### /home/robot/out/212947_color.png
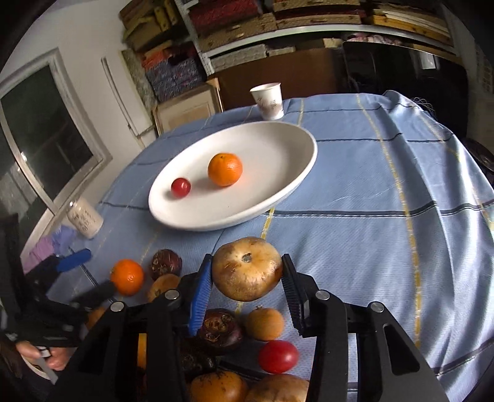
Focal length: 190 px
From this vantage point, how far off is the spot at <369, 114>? 32cm
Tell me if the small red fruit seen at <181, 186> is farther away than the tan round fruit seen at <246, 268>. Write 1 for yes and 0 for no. 1
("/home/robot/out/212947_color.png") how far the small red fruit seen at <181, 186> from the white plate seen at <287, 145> 18cm
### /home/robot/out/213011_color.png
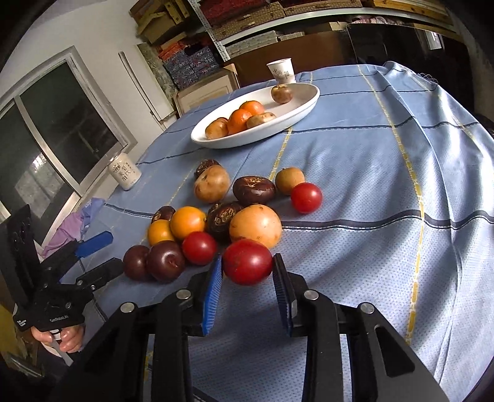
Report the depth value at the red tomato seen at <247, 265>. 11cm
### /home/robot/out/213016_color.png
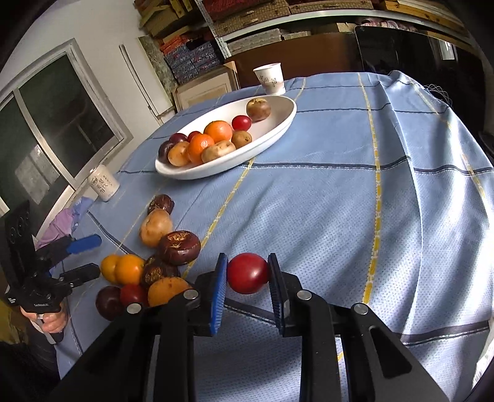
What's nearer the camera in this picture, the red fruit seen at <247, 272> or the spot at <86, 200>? the red fruit seen at <247, 272>
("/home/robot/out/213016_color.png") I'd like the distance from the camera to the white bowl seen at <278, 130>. 21cm
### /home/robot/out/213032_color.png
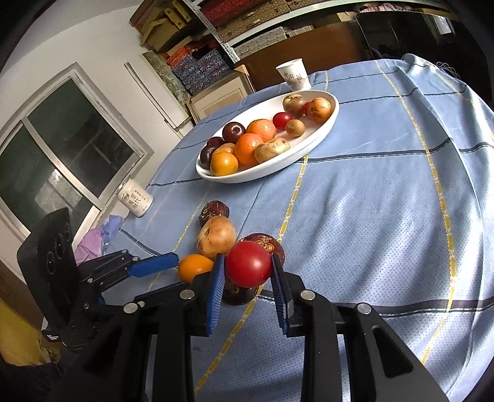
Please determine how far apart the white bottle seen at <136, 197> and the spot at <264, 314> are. 40cm
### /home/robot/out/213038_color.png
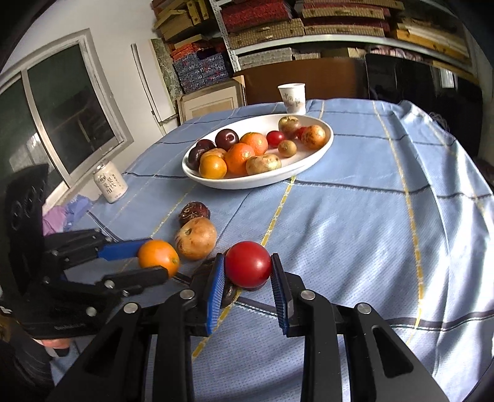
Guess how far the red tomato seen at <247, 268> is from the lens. 11cm
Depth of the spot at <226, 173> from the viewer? 26cm
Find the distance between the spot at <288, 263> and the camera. 17cm
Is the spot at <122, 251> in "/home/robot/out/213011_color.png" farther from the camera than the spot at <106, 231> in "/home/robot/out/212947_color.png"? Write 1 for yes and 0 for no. 0
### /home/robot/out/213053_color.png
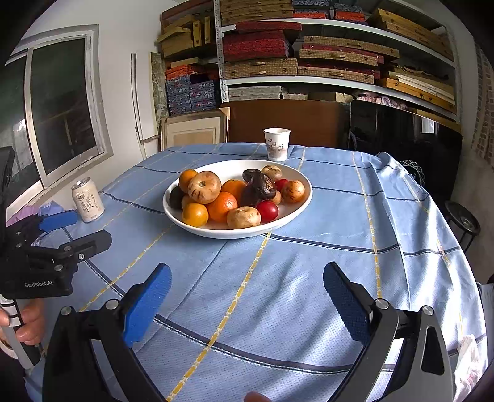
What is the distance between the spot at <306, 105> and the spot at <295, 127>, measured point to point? 18cm
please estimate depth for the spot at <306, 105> 109cm
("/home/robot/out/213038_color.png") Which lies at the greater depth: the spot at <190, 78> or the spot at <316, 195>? the spot at <190, 78>
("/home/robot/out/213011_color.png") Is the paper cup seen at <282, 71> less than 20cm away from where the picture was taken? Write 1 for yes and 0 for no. 0
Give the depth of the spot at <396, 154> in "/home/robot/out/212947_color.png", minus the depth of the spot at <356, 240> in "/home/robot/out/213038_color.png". 5cm
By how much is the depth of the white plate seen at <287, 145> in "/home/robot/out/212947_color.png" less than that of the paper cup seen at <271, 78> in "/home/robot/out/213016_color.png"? 10cm
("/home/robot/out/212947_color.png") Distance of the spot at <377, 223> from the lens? 16cm
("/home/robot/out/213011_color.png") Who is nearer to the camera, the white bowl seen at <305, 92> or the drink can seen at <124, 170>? the white bowl
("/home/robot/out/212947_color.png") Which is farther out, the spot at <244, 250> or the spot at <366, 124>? the spot at <366, 124>
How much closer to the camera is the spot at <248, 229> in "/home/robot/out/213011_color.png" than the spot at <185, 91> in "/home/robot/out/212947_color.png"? 113cm
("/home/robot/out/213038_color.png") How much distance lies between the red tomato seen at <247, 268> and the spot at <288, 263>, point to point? 7cm
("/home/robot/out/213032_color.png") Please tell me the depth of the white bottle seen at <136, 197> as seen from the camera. 40cm
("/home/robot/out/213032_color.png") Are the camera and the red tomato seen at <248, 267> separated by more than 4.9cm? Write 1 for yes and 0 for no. 1
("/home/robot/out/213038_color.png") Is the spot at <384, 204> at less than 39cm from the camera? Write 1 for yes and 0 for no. 1
